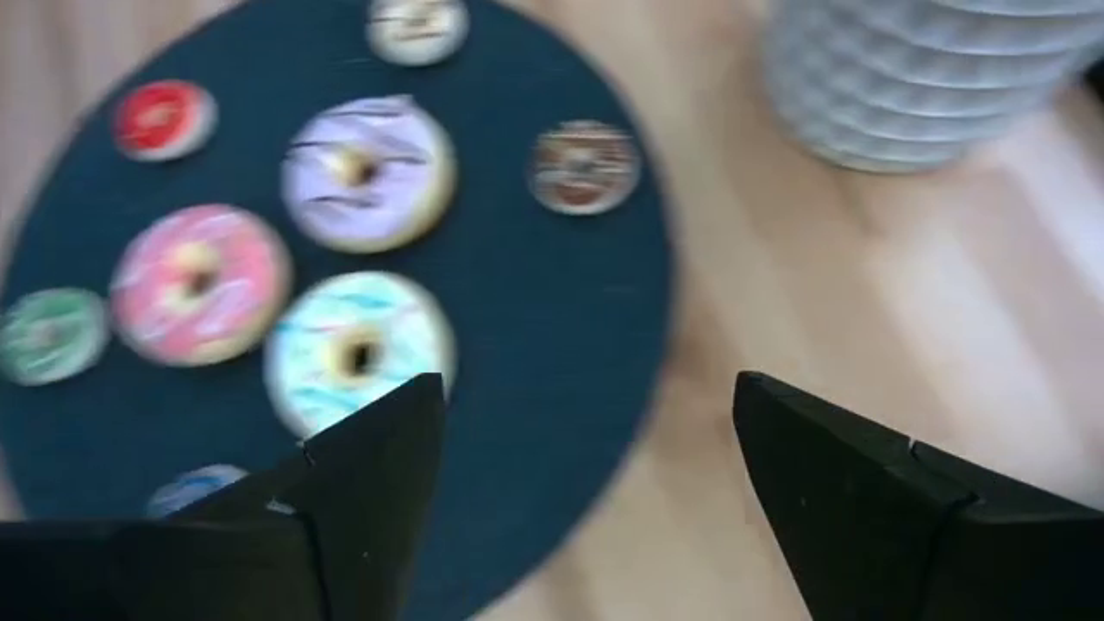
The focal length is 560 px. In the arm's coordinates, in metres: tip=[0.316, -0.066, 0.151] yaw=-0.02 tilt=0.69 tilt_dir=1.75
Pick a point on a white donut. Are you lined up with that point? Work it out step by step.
White donut: pixel (354, 352)
Going straight down, the gripper lands at: (627, 454)
Error right in the picture ≈ -0.124 m
Error up in the picture ≈ 0.047 m
Picture right, in the arm's axes = (cos(yaw), sin(yaw)) = (cos(-0.02), sin(-0.02)) = (1.000, -0.020)
Picture up, in the arm's axes = (-sin(yaw), cos(yaw)) = (0.020, 1.000)
Move = error right × picture right + error up × picture up = -0.124 × (1.000, -0.020) + 0.047 × (0.020, 1.000) = (-0.123, 0.049) m
Goal = tip + move = (0.316, -0.066) + (-0.123, 0.049) = (0.193, -0.017) m
Distance to move = √((-0.123)² + 0.049²) = 0.132 m
Lined up (within 0.02 m)? 0.132 ≥ 0.02, so no
